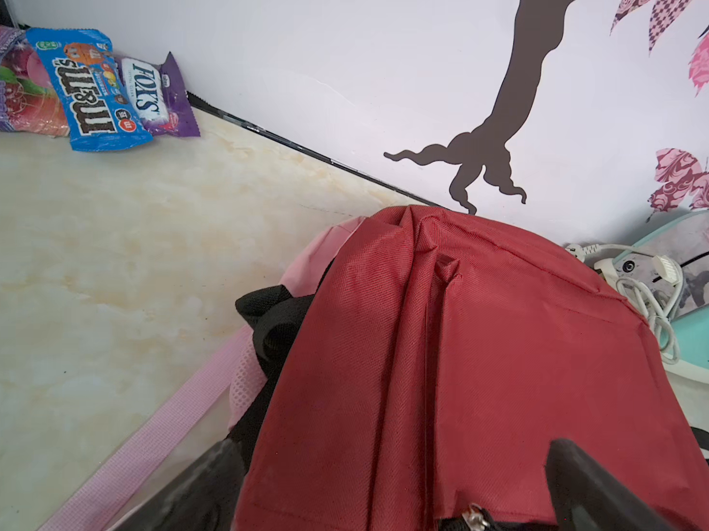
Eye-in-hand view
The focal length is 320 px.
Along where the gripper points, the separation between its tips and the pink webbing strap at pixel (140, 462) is 7.7 centimetres.
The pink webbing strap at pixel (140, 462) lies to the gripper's left.
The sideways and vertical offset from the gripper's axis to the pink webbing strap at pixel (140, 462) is 16.3 centimetres left and 10.8 centimetres down.
